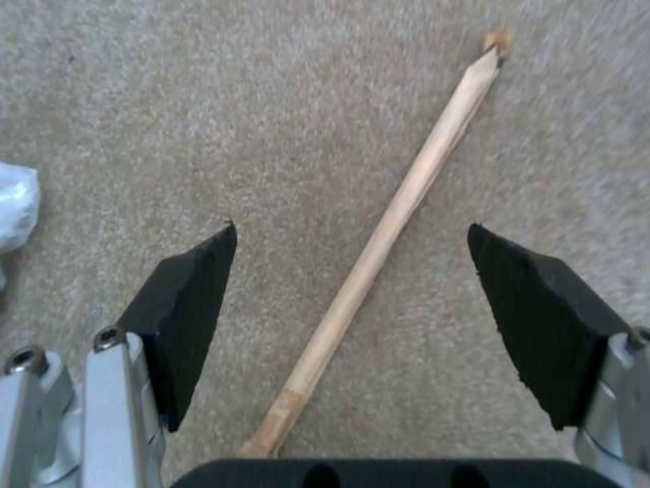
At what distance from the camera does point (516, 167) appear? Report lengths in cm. approx. 20.0 centimeters
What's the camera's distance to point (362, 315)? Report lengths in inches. approx. 8.0 inches
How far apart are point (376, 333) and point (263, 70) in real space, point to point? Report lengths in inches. approx. 6.5 inches
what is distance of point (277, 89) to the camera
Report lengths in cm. approx. 23.7 centimeters
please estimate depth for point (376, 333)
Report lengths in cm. approx. 20.0 centimeters
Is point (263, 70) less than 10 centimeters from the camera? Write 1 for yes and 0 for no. 0
